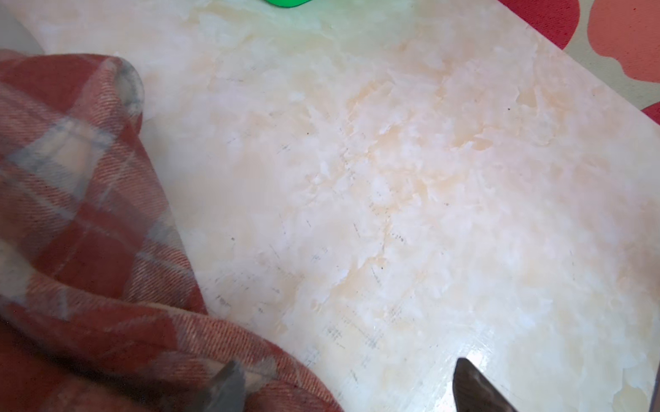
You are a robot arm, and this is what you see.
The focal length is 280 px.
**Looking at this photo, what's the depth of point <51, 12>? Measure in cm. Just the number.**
28.8

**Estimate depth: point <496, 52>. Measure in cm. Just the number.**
37.0

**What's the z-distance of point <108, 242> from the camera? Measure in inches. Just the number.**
7.2

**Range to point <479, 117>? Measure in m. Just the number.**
0.316

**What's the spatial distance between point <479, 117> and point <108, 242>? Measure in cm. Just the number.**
35.4

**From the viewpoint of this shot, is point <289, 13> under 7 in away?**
nope

